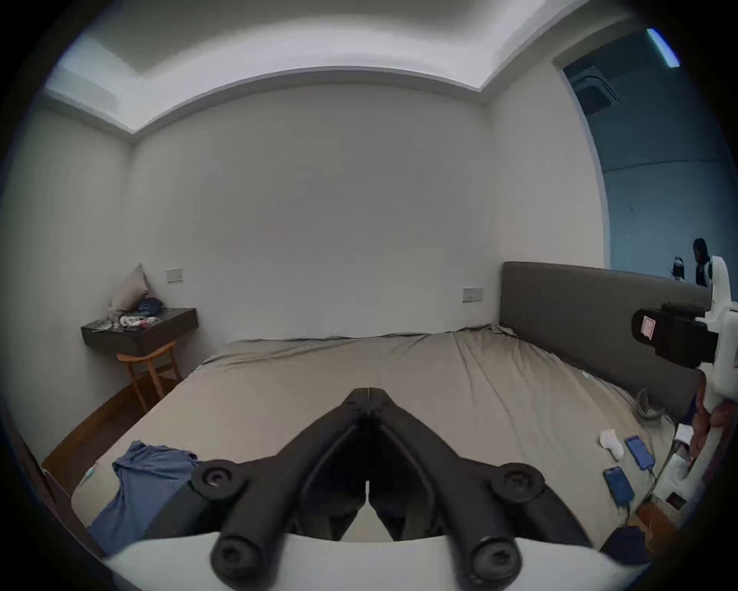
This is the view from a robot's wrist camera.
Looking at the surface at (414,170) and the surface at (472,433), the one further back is the surface at (414,170).
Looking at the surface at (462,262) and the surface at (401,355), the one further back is the surface at (462,262).
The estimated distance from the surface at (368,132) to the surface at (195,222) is 133.1 centimetres.
